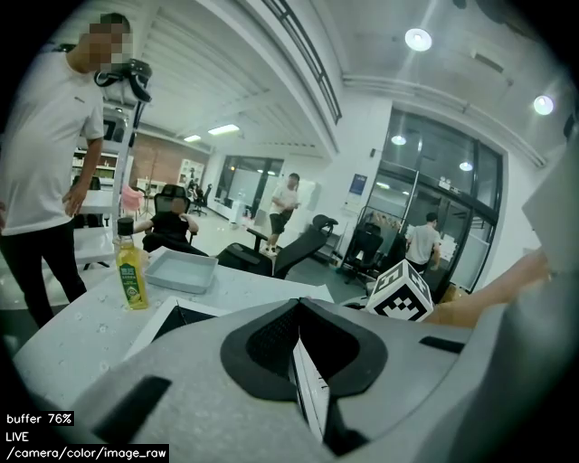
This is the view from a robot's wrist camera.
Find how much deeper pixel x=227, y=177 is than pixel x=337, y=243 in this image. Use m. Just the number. 2.0
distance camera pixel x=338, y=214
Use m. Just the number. 3.0
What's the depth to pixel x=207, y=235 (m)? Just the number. 2.9
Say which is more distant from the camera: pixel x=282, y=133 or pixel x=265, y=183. pixel x=265, y=183
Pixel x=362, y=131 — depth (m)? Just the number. 2.7
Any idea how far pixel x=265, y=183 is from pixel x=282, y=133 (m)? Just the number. 1.8
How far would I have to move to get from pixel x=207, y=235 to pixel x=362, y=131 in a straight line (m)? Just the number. 4.5
